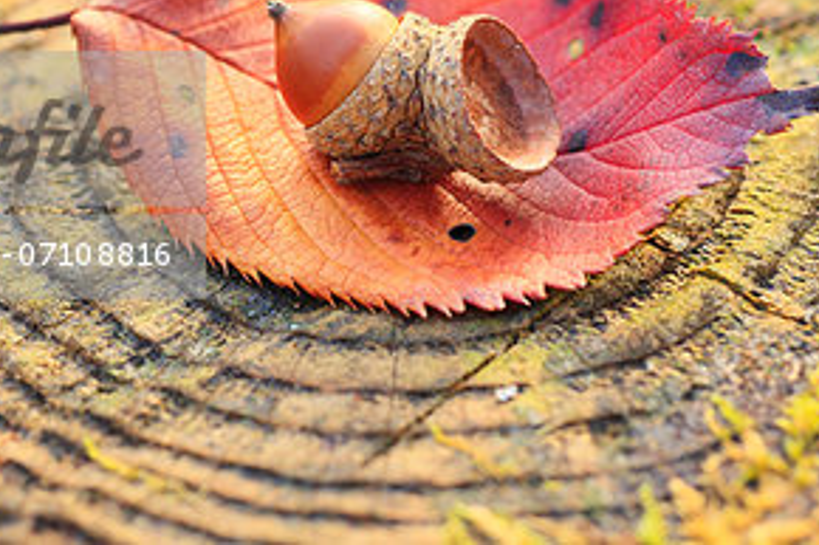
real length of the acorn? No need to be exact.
3 centimeters or so.
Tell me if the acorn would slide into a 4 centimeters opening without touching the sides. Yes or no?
yes
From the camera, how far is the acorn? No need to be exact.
It's about 16 centimeters away.
